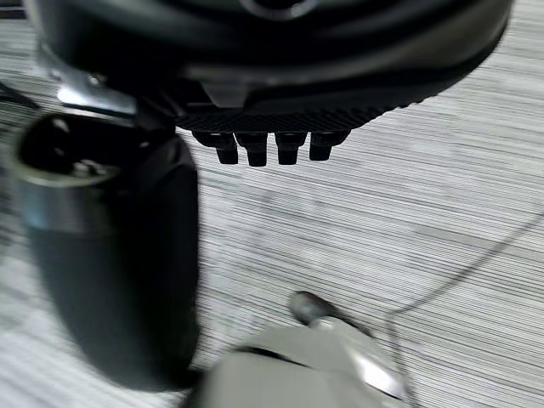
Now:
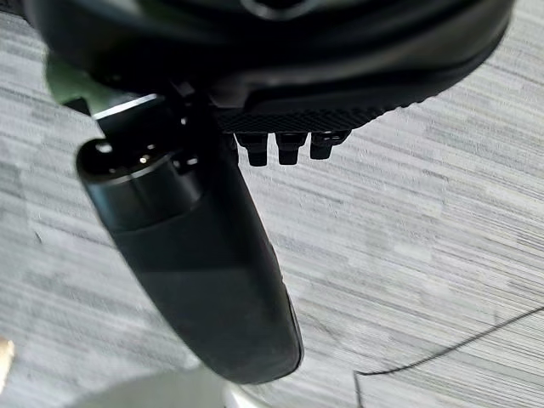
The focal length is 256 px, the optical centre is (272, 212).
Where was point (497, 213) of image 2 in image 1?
[535, 101]
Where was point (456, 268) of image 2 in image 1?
[493, 160]
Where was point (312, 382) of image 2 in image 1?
[341, 279]
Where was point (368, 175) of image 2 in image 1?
hidden
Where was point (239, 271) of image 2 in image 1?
on the gripper
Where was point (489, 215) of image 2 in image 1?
[525, 104]
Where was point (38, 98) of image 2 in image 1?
hidden
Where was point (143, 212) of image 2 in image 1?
on the gripper
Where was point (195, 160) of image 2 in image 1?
on the gripper
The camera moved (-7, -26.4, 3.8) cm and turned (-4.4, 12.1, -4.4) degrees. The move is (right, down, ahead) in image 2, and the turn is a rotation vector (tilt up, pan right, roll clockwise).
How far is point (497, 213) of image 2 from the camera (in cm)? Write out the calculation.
Same point in image 1: (535, 101)
Lens distortion: small
With the camera's turn undone = (535, 101) rotated by (4.4, -12.1, 4.4) degrees = (455, 114)
Disparity in y = 114 - 213 = -99 px
Pixels from centre = 114 - 212 = -98 px
Depth = (focal length × move down - pixels from centre × move ahead) / disparity = (256 × (-26.4) - (-98) × 3.8) / (-99) = (-6758.4 - (-372.4)) / (-99) = -6386 / (-99) = 64.5 cm
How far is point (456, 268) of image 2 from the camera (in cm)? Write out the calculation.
Same point in image 1: (493, 160)
Lens distortion: small
With the camera's turn undone = (493, 160) rotated by (4.4, -12.1, 4.4) degrees = (418, 161)
Disparity in y = 161 - 268 = -107 px
Pixels from centre = 161 - 212 = -51 px
Depth = (focal length × move down - pixels from centre × move ahead) / disparity = (256 × (-26.4) - (-51) × 3.8) / (-107) = (-6758.4 - (-193.8)) / (-107) = -6564.6 / (-107) = 61.4 cm
